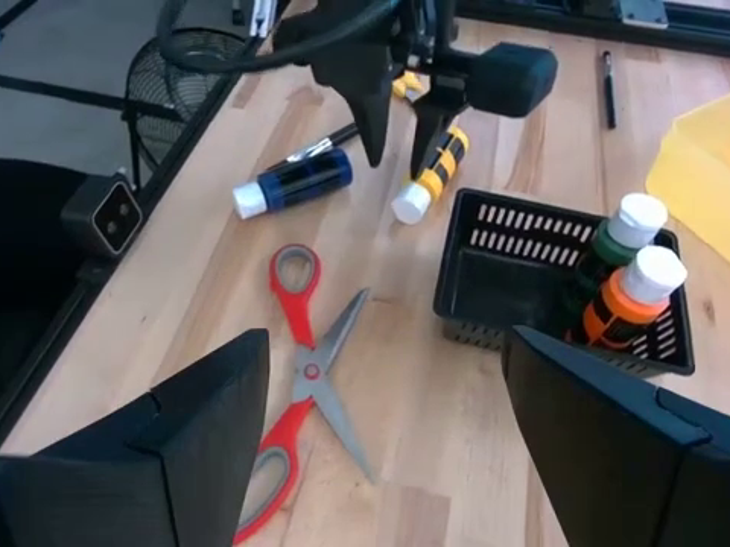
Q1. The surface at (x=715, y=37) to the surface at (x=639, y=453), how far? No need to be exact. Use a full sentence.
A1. The estimated distance from the surface at (x=639, y=453) to the surface at (x=715, y=37) is 68 cm.

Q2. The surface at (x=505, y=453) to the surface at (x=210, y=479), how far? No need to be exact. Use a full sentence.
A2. The estimated distance from the surface at (x=210, y=479) to the surface at (x=505, y=453) is 27 cm.

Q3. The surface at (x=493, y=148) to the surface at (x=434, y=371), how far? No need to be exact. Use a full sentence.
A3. The estimated distance from the surface at (x=434, y=371) to the surface at (x=493, y=148) is 24 cm.

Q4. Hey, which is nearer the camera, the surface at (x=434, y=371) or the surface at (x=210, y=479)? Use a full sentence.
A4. Between the surface at (x=434, y=371) and the surface at (x=210, y=479), the one closer to the camera is the surface at (x=210, y=479).

